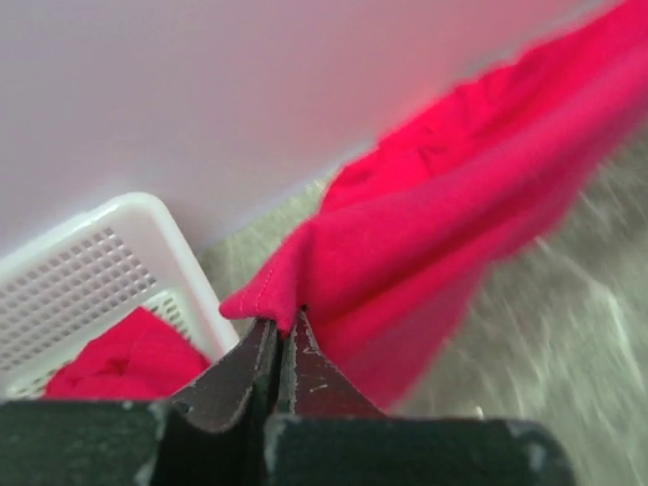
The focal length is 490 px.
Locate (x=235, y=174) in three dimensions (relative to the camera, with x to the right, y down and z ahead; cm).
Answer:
(-8.3, -6.4, 45.6)

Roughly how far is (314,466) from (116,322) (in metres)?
0.479

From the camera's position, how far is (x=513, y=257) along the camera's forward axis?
435 mm

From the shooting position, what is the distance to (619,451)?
0.346 meters

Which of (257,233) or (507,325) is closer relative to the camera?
(507,325)

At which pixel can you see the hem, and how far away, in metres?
[282, 325], 0.126 metres

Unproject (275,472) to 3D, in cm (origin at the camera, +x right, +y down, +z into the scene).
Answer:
(-0.3, 1.5, 3.0)

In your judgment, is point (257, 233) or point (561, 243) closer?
point (561, 243)

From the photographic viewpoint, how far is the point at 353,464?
0.031 meters

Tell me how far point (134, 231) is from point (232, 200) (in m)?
0.101

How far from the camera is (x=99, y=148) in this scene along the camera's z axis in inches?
14.37

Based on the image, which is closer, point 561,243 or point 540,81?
point 561,243

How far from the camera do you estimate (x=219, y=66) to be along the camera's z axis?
372mm

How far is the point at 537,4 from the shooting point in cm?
51.3

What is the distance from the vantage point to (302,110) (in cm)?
44.6

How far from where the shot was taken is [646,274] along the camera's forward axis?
409 millimetres

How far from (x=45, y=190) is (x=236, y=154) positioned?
0.159 meters

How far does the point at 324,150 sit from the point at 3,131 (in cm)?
27.9
